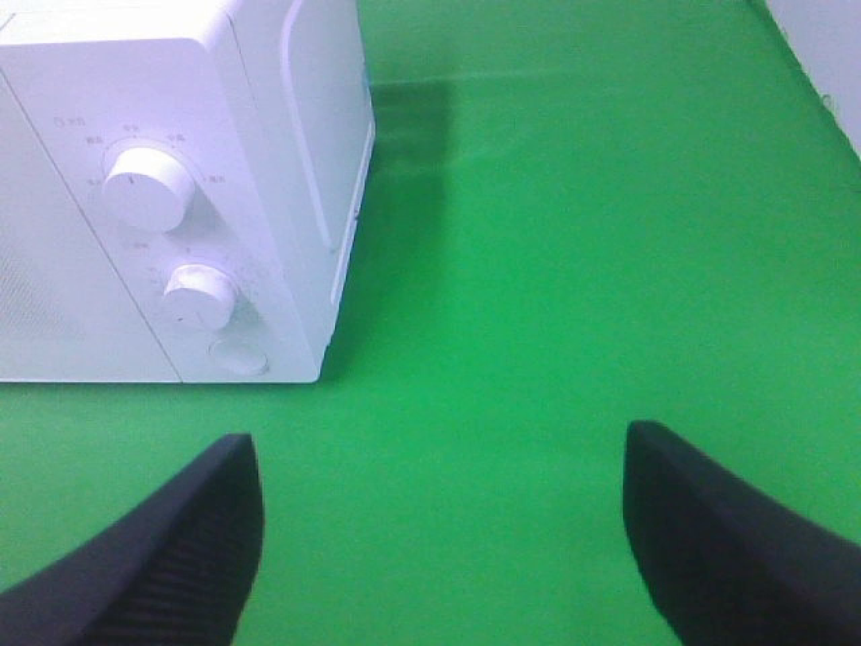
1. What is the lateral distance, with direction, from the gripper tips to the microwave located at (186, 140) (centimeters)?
left by 10.5 cm
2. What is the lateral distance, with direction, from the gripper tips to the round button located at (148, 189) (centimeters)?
left by 12.2 cm
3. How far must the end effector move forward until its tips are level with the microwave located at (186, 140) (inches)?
around 8.2 in
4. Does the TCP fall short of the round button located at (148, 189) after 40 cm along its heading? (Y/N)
N
